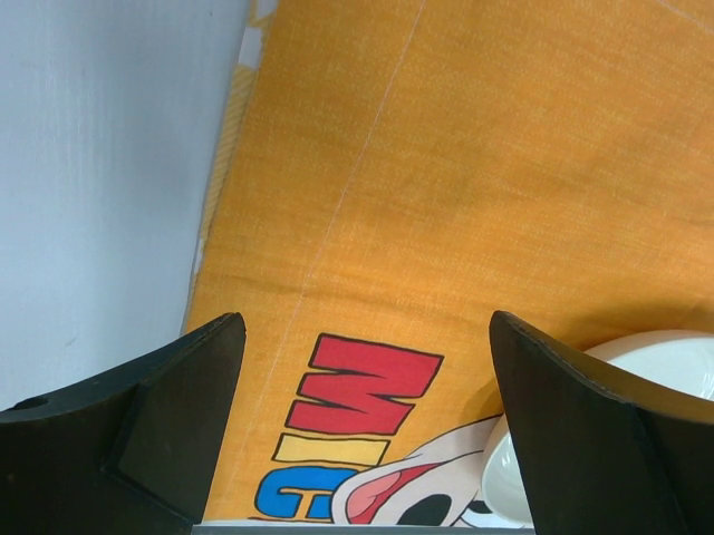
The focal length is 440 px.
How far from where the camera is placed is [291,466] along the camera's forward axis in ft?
0.923

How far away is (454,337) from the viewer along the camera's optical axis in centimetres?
24.1

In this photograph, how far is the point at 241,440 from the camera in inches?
10.19

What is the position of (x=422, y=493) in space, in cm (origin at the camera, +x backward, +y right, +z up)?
(-32.8, 4.5, -17.1)

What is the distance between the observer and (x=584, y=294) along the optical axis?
241mm

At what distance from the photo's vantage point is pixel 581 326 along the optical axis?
0.835ft

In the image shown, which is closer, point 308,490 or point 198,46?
point 198,46

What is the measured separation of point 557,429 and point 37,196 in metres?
0.194

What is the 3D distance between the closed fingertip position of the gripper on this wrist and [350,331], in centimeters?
7.9

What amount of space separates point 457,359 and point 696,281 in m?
0.147

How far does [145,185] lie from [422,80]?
11.6cm

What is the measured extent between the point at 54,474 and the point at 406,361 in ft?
0.649

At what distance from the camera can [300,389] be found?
24.4 cm

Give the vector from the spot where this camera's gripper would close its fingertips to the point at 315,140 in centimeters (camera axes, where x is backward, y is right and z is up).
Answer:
(-2.2, -2.0, 6.9)

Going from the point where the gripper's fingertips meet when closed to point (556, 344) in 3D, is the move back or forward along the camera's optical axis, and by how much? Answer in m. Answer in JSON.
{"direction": "back", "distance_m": 0.039}

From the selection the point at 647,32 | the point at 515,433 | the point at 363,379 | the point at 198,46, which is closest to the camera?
the point at 515,433

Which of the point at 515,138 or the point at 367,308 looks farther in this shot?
the point at 367,308

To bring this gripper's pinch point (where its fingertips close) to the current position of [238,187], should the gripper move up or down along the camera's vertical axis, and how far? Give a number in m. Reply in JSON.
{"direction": "up", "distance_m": 0.052}

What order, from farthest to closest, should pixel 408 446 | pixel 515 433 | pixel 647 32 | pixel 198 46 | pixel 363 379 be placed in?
1. pixel 408 446
2. pixel 363 379
3. pixel 647 32
4. pixel 198 46
5. pixel 515 433

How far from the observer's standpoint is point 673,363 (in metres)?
0.286

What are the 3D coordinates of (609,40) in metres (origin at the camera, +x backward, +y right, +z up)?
(-0.170, 0.098, 0.090)

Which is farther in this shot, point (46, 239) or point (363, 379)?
point (363, 379)

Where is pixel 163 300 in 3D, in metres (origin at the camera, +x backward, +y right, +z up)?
(-0.201, -0.092, -0.015)

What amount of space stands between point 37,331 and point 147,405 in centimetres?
15.6

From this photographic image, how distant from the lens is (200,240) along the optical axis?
0.611 feet

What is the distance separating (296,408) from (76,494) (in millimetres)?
191

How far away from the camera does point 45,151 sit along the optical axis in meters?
0.158
